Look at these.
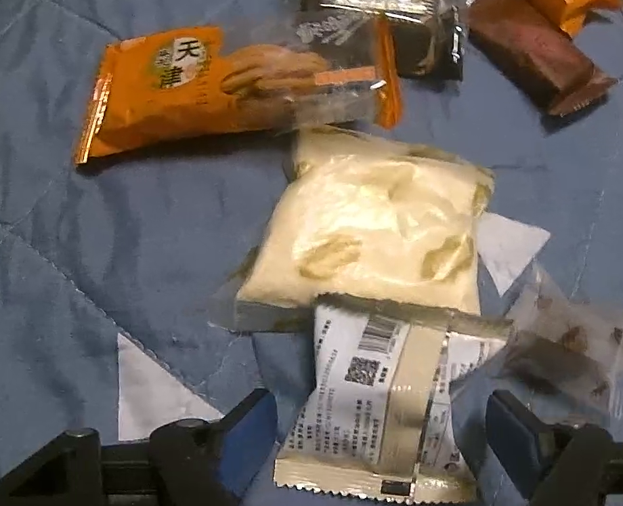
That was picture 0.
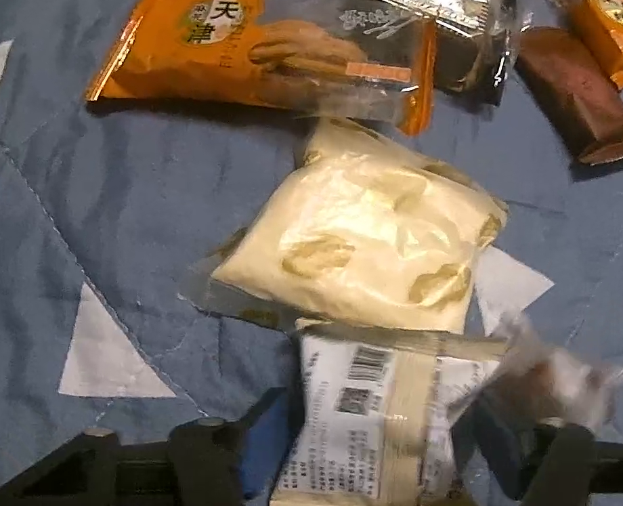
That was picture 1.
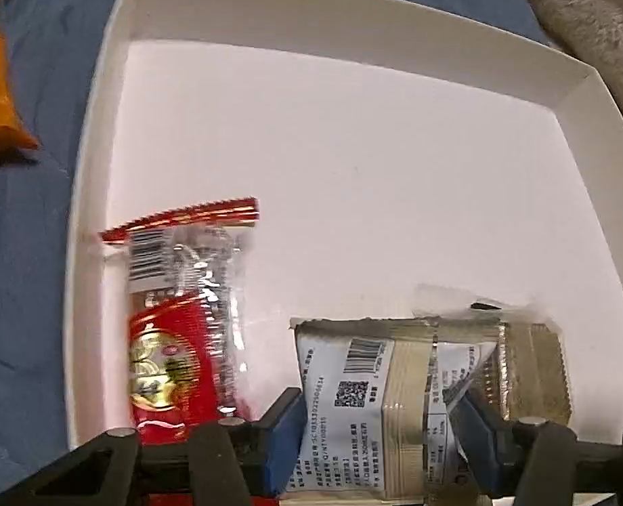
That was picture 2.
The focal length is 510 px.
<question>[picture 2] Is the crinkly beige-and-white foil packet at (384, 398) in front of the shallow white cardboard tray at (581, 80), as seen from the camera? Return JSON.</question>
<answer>{"value": true}</answer>
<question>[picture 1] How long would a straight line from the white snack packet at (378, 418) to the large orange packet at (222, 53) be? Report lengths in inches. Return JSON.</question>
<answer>{"value_in": 5.2}</answer>
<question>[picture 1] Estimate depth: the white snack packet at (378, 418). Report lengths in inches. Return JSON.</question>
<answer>{"value_in": 5.0}</answer>
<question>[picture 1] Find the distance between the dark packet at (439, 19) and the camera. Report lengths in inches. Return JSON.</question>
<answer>{"value_in": 7.5}</answer>
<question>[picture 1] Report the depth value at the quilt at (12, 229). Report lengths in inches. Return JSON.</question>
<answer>{"value_in": 6.4}</answer>
